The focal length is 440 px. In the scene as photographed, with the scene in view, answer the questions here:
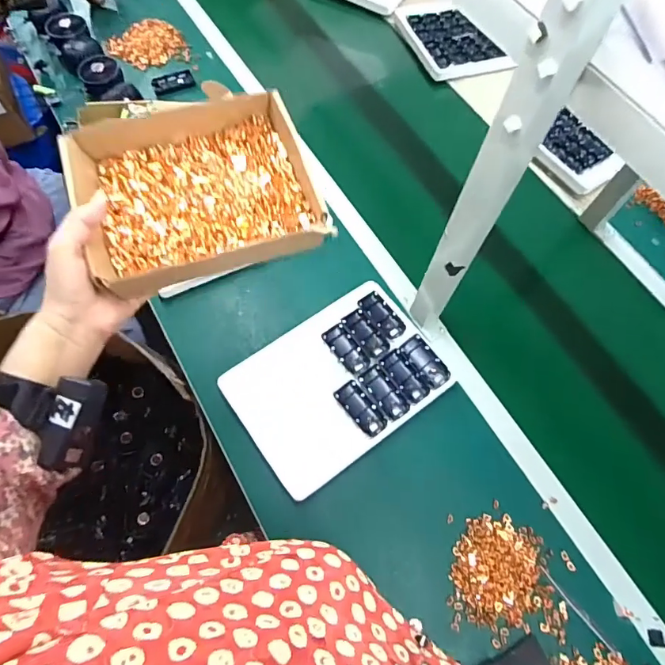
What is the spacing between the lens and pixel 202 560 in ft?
1.03

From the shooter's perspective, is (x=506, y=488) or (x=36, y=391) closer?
(x=36, y=391)

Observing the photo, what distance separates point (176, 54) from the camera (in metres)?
1.08

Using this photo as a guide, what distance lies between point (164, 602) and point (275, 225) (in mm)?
317

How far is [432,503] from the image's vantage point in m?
0.71

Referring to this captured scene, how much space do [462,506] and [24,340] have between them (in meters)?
0.63

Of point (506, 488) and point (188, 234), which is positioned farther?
point (506, 488)

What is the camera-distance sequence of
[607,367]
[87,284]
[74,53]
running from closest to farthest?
1. [87,284]
2. [607,367]
3. [74,53]

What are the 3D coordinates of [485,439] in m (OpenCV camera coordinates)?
(0.254, 0.178, 0.737)

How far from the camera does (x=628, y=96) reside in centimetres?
37.2

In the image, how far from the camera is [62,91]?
103.7cm

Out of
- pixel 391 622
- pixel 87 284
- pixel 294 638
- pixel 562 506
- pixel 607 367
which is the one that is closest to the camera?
pixel 294 638

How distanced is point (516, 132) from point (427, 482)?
1.719 feet

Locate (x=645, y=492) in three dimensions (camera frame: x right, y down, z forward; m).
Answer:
(0.589, 0.300, 0.836)

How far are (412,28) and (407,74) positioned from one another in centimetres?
12.7

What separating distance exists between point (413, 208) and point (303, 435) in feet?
1.92

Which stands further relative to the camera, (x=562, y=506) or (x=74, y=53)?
(x=74, y=53)

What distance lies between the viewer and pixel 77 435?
1.140 ft

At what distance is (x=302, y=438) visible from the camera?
717 mm

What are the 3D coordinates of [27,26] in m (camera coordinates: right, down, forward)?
(-0.763, -0.765, 1.112)

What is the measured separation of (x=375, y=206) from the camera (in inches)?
40.46

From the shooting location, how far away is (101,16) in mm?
1129

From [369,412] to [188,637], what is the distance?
514 millimetres
